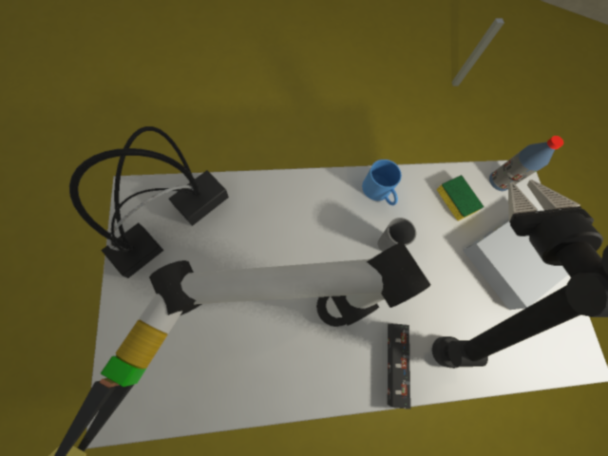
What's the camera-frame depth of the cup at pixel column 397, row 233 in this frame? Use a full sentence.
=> The distance from the camera to the cup at pixel column 397, row 233 is 83.6 centimetres.
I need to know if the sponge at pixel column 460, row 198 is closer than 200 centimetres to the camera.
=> Yes
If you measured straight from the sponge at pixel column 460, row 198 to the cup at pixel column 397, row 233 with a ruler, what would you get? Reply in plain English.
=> Straight-line distance, the sponge at pixel column 460, row 198 to the cup at pixel column 397, row 233: 22.2 centimetres.
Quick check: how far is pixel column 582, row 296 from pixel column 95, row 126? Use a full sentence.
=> Measured point to point, pixel column 582, row 296 and pixel column 95, row 126 are 229.8 centimetres apart.
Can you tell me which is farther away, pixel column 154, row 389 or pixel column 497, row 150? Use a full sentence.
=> Between pixel column 154, row 389 and pixel column 497, row 150, the one lying at greater depth is pixel column 497, row 150.
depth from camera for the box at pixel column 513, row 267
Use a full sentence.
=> The depth of the box at pixel column 513, row 267 is 80.8 centimetres.
